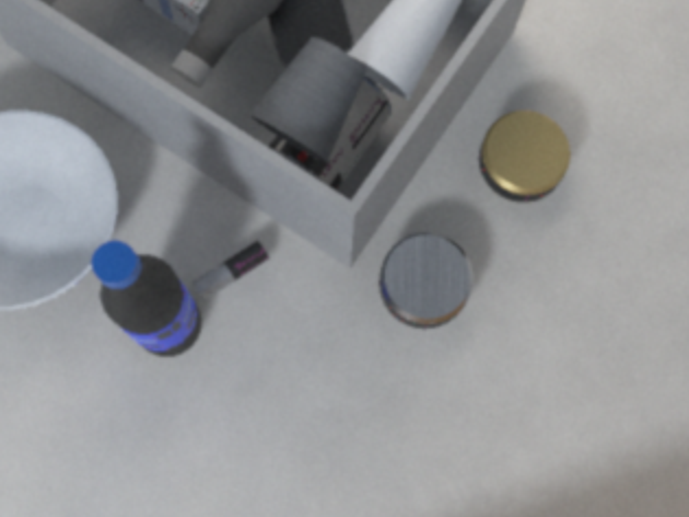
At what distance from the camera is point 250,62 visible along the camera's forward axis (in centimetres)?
96.0

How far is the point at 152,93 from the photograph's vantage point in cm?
79.3

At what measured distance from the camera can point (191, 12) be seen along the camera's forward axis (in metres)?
0.910

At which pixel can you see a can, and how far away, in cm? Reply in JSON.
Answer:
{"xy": [523, 156], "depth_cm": 90.5}

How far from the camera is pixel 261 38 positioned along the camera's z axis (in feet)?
3.172

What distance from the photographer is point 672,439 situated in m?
0.875

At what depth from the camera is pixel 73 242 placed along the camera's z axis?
2.988 feet

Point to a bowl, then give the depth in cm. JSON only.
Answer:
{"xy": [9, 211], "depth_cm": 91.9}

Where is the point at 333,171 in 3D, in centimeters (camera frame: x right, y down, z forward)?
(-0.9, -7.7, 87.0)

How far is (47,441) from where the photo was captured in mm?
871

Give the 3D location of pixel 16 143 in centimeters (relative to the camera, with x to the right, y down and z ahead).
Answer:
(-30.1, -10.6, 91.7)

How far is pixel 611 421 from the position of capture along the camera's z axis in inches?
34.60
